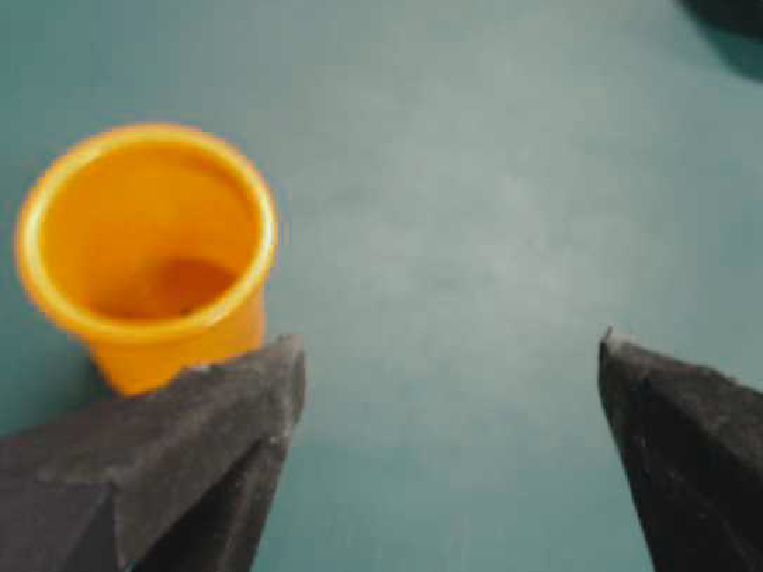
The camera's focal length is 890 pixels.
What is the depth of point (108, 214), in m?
0.25
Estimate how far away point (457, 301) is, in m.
0.29
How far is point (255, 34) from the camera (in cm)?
33.3
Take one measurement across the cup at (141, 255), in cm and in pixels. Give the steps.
True size ≈ 6.4 cm
Endpoints: (33, 299), (273, 203)
Size in pixels = √((273 - 33)² + (299 - 203)²) = 258 px
